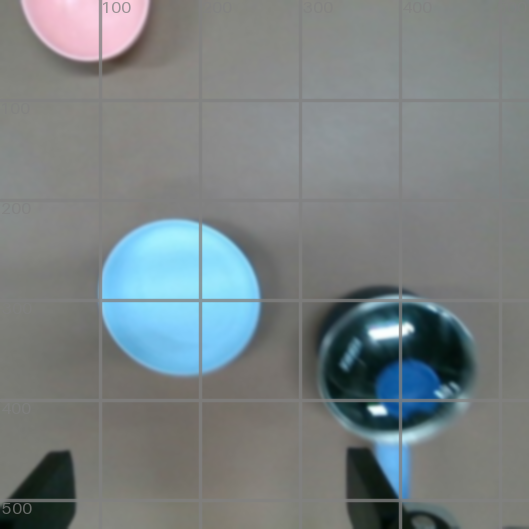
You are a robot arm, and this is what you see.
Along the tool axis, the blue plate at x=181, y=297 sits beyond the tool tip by 433 mm.
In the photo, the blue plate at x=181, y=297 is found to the left of the gripper.
